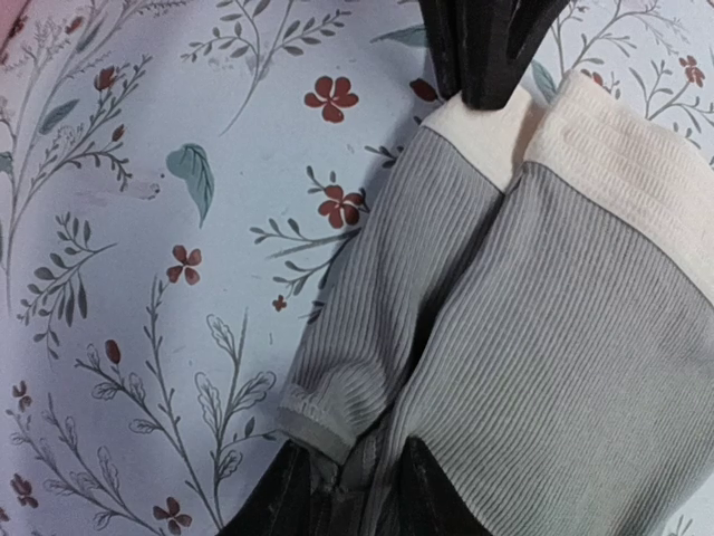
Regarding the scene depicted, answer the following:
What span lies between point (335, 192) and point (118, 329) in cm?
8.1

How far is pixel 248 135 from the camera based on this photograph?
0.363 ft

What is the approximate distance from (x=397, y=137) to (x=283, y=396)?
0.266ft

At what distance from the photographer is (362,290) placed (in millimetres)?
96

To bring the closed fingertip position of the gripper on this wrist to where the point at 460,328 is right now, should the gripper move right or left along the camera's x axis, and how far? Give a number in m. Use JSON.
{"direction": "right", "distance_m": 0.026}

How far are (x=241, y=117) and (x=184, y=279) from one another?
0.175 ft

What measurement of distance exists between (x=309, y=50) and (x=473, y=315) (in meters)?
0.098

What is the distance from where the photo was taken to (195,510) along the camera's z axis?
0.317 feet

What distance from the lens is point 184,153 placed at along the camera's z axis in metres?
0.111

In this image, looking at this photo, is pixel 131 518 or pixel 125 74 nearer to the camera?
pixel 131 518

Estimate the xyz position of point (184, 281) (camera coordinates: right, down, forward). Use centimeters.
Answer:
(-5.0, 0.6, 10.6)

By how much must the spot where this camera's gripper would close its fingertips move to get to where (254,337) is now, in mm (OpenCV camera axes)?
(-28, -31, 9)

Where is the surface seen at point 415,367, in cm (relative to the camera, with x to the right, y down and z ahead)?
(1.5, 2.6, 9.2)

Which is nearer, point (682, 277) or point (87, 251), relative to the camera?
point (682, 277)

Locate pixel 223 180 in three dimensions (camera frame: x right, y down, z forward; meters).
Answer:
(-0.039, -0.025, 0.109)

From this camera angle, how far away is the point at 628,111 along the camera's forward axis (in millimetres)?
93

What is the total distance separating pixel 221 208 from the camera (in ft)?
0.354

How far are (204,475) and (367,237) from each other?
8.7 cm

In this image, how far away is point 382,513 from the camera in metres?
0.084

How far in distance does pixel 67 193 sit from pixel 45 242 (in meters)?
0.020

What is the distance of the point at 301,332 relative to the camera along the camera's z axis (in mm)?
103

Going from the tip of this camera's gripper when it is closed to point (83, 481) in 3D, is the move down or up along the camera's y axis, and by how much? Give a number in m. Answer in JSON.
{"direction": "down", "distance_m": 0.028}

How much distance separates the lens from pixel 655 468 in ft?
0.277

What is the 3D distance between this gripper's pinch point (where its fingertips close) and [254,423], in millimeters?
30

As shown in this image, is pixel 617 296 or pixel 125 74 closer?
pixel 617 296
